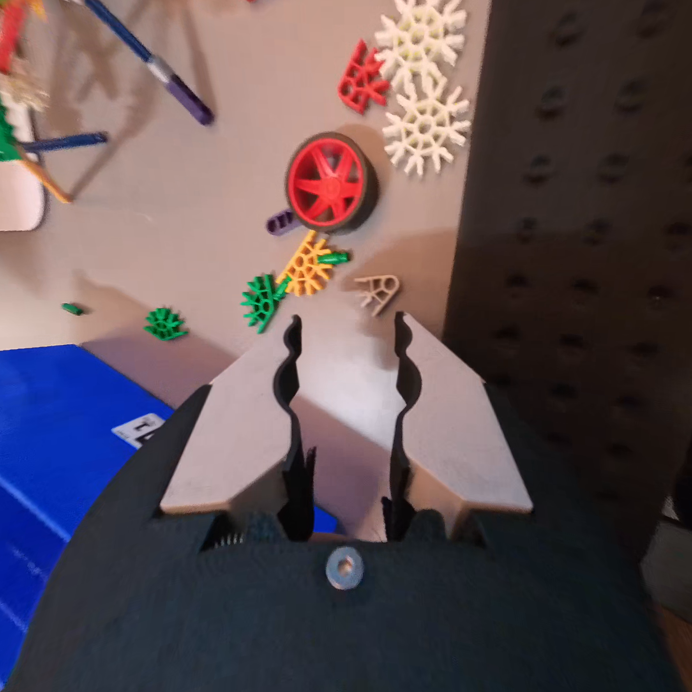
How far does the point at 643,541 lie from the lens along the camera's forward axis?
0.133 meters

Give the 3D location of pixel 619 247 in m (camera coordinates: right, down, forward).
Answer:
(0.100, -0.036, 0.114)

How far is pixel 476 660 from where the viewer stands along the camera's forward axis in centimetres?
4.0

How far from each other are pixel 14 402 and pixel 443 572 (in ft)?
0.836

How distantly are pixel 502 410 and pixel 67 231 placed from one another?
12.67 inches

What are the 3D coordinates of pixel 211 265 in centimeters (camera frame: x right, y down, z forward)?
(-8.7, -5.2, 20.5)

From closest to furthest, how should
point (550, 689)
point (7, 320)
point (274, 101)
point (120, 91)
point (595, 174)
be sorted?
point (550, 689) → point (595, 174) → point (274, 101) → point (120, 91) → point (7, 320)

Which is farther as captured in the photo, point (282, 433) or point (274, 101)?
point (274, 101)

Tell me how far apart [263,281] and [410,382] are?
12.8 centimetres

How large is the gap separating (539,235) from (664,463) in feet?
0.340

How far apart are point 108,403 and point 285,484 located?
21.5 cm

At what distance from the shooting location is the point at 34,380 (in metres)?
0.211

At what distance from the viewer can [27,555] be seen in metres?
0.283

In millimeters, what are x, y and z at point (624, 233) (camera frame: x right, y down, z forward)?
(101, -40, 113)

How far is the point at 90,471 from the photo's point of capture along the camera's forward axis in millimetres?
169

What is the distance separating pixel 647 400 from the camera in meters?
0.121

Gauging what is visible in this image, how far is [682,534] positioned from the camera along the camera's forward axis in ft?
0.936

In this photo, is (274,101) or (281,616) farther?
(274,101)

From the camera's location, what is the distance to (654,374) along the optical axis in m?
0.119

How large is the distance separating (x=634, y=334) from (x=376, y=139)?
14.0 centimetres

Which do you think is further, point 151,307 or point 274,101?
point 151,307

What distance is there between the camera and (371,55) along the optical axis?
0.469 ft

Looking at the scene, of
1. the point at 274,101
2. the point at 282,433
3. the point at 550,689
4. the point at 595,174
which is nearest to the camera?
the point at 550,689
